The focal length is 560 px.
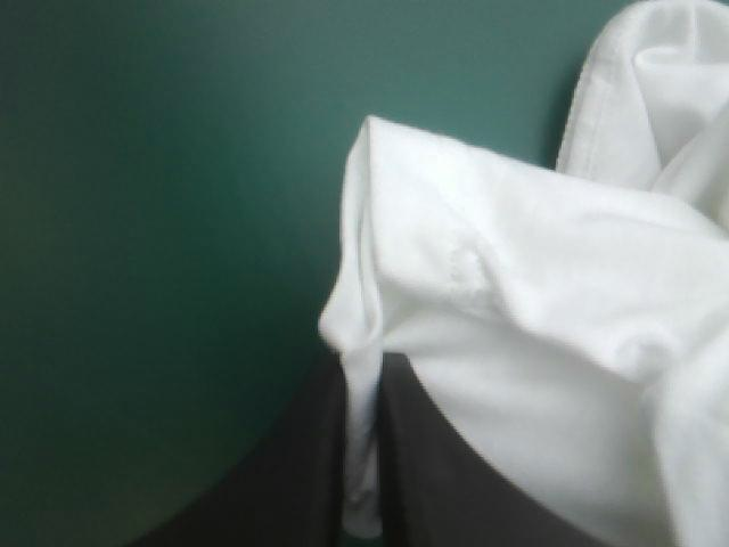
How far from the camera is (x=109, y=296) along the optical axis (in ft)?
0.514

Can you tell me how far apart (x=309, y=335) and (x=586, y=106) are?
3.81 inches

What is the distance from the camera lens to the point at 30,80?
0.543 ft

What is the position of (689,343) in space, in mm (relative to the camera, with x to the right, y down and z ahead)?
(83, 25, 144)

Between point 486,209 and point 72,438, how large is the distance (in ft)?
0.413

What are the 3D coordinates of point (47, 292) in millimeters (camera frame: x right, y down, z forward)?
(-87, 13, 158)

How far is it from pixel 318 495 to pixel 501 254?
3.48 inches

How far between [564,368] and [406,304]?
4.3cm

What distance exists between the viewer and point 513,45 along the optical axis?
0.533ft

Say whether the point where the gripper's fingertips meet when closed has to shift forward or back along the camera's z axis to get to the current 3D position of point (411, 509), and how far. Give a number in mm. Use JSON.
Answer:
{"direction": "back", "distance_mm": 55}

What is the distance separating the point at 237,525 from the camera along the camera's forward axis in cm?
6.2

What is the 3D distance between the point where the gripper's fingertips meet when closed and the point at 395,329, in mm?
21

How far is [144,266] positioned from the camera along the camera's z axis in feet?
0.516

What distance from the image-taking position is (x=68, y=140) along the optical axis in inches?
6.41

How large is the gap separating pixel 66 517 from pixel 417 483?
0.404 ft

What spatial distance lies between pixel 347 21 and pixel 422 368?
101 millimetres

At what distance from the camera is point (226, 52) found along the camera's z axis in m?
0.165

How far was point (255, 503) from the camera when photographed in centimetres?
6.7

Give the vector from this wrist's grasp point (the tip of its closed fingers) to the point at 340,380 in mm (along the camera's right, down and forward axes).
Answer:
(-5, -7, -18)

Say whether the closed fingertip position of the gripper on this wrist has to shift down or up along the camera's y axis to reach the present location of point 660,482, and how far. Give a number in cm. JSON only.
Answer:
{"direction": "down", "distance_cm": 2.6}

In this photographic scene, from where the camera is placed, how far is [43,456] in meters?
0.152

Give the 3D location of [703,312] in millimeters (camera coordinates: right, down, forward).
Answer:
(87, 17, 144)
